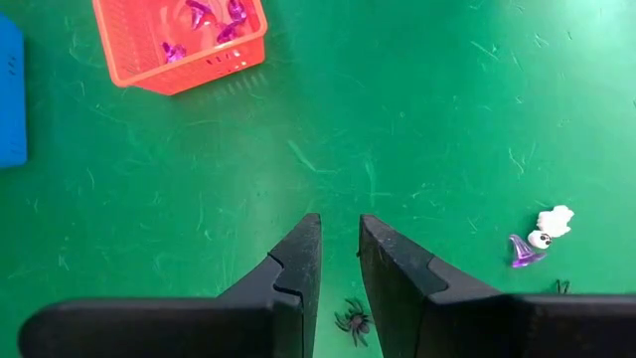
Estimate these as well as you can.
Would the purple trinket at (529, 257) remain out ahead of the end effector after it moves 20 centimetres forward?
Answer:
No
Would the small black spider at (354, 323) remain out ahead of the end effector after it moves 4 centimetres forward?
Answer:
Yes
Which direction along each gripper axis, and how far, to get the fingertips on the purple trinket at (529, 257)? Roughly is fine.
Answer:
Right 14 centimetres / down 8 centimetres / forward 10 centimetres
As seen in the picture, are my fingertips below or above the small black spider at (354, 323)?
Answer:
Above
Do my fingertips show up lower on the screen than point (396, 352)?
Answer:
No
